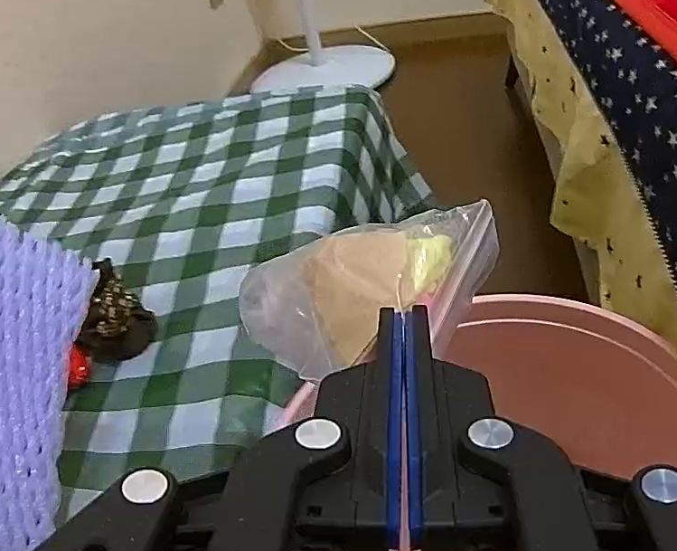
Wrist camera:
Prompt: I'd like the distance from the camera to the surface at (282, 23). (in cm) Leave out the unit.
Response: 153.8

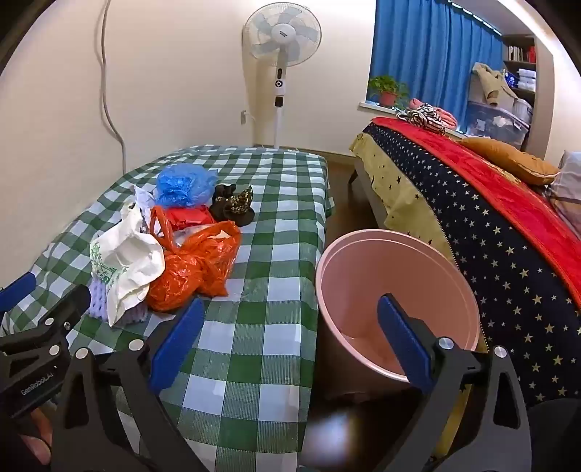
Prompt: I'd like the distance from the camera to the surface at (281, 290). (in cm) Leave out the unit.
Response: 22.3

